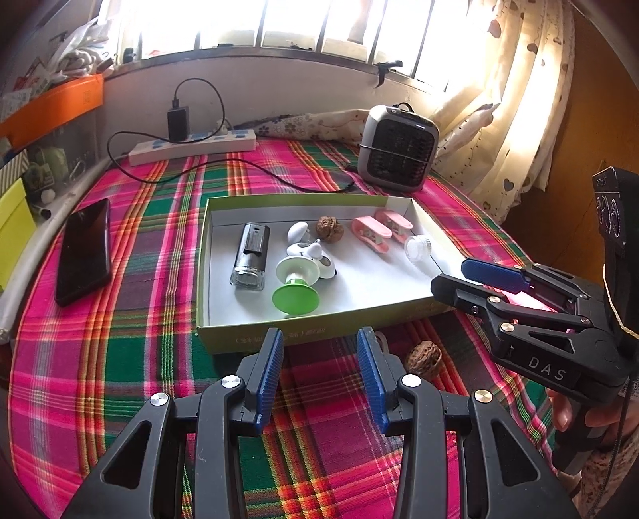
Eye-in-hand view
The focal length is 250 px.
Input: Distance from camera: which is greater, the walnut at 330,228 or the power strip at 191,147?
a. the power strip b. the walnut
Output: a
Input: Distance from camera: which is greater, the shallow green box lid at 303,339 or the grey heater at 397,145?
a. the shallow green box lid b. the grey heater
Output: b
Input: The black lighter at 250,255 — depth?
a. 0.126m b. 0.284m c. 0.189m d. 0.426m
Output: c
Input: How wide does the hand have to open to take the black lighter at 250,255?
a. 0.013m b. 0.024m
Output: b
